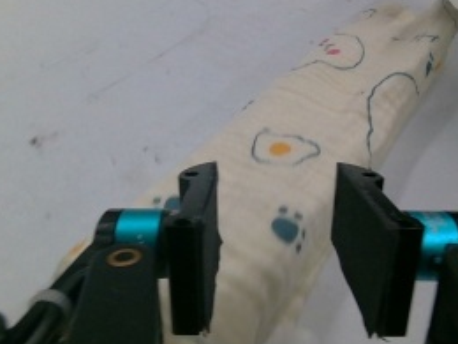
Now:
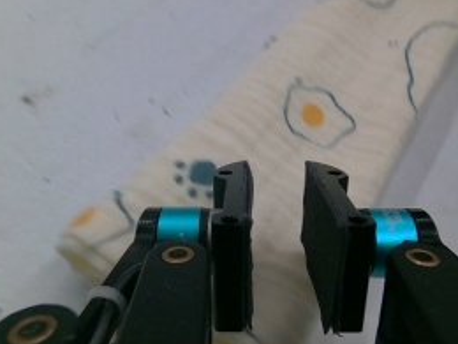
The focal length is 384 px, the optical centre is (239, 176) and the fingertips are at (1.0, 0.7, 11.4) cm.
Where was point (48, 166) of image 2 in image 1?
[50, 203]
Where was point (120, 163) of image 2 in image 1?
[114, 204]
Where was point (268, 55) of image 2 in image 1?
[243, 114]
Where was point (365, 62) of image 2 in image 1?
[330, 112]
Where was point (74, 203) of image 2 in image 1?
[71, 238]
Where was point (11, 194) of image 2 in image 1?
[15, 228]
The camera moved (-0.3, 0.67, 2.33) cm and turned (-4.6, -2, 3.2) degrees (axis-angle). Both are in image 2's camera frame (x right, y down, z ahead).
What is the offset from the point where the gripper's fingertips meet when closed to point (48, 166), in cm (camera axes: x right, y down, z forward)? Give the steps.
In image 1: (50, 203)
Lens distortion: small
Without the rotation = (50, 203) rotated by (4.6, 2, -3.2) degrees = (68, 182)
Shift in x = 68 - 48 = 20 px
Pixels from centre = 68 - 239 = -171 px
Depth = (focal length * move right - pixels from centre * move ahead) / shift = (384 * (-0.3) - (-171) * 2.33) / 20 = (-115.2 - (-398.43)) / 20 = 283.23 / 20 = 14.2 cm
Right of the camera = (x - centre x) * depth / focal length = (48 - 239) * 14.2 / 384 = -7.1 cm
Down from the camera = (y - centre y) * depth / focal length = (166 - 176) * 14.2 / 384 = -0.4 cm
Offset = (right, down, depth) - fingertips = (-7.1, -0.4, 14.2) - (1.0, 0.7, 11.4) = (-8.1, -1.1, 2.8) cm
Between the fingers? no
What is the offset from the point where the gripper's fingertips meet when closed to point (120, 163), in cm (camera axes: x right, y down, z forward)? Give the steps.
In image 1: (114, 204)
Lens distortion: small
Without the rotation = (114, 204) rotated by (4.6, 2, -3.2) degrees = (130, 179)
Shift in y = 179 - 163 = 16 px
Pixels from centre = 179 - 176 = 3 px
Depth = (focal length * move down - pixels from centre * move ahead) / shift = (384 * 0.67 - 3 * 2.33) / 16 = (257.28 - 6.99) / 16 = 250.29 / 16 = 15.6 cm
Right of the camera = (x - centre x) * depth / focal length = (120 - 239) * 15.6 / 384 = -4.8 cm
Down from the camera = (y - centre y) * depth / focal length = (163 - 176) * 15.6 / 384 = -0.5 cm
Offset = (right, down, depth) - fingertips = (-4.8, -0.5, 15.6) - (1.0, 0.7, 11.4) = (-5.8, -1.2, 4.2) cm
Between the fingers? no
